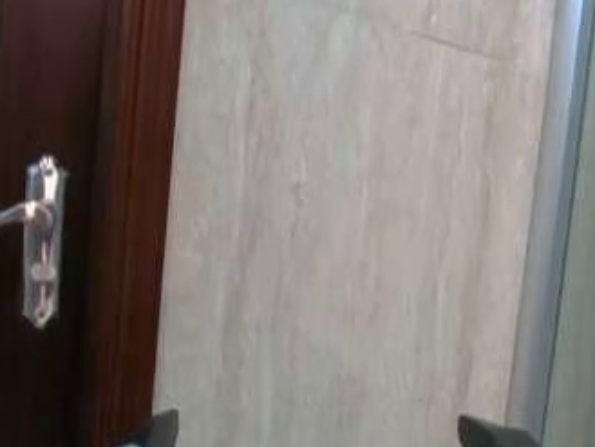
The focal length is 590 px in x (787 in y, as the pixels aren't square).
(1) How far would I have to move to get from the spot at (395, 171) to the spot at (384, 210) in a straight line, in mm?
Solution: roughly 40 mm
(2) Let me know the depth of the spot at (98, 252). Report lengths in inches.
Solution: roughly 25.0 in
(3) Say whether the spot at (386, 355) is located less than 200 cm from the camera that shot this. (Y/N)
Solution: Y
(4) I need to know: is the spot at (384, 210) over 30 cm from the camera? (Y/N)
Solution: Y
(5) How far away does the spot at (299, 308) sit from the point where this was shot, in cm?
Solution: roughly 72.1 cm
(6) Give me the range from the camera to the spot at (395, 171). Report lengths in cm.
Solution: roughly 75.4 cm
